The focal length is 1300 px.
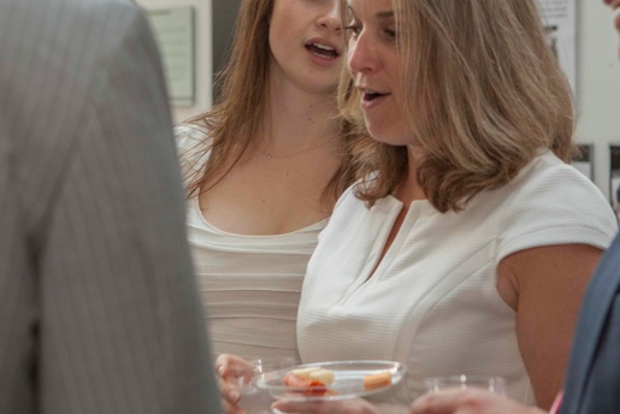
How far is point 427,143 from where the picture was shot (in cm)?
223

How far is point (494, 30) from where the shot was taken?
89.6 inches

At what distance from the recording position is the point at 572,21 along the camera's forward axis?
3.66m

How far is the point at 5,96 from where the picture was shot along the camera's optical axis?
1.05 metres

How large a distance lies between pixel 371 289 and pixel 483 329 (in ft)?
0.74

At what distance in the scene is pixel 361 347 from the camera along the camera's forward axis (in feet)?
7.02

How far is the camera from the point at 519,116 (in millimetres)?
2242

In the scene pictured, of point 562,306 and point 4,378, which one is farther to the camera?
point 562,306

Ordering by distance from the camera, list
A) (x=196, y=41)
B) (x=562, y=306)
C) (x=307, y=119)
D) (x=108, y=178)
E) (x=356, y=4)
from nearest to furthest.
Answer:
(x=108, y=178) < (x=562, y=306) < (x=356, y=4) < (x=307, y=119) < (x=196, y=41)

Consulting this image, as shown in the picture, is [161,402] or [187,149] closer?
[161,402]

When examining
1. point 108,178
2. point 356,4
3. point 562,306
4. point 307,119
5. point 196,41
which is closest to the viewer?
point 108,178

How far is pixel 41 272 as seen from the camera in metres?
1.06

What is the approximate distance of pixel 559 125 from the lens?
2.28 m

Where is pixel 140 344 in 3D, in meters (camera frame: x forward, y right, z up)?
(1.07, -0.14, -0.11)

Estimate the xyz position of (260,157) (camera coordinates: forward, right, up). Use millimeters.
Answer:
(2894, -108, 110)

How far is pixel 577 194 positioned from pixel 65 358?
1.21 m

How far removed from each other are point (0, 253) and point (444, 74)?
51.4 inches

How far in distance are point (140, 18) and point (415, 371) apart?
44.0 inches

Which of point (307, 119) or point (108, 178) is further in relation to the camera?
point (307, 119)

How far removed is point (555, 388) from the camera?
77.8 inches

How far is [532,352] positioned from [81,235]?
110 cm

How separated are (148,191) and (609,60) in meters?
2.71

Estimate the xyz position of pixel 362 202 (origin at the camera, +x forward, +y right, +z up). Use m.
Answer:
(2.50, 0.10, 0.01)
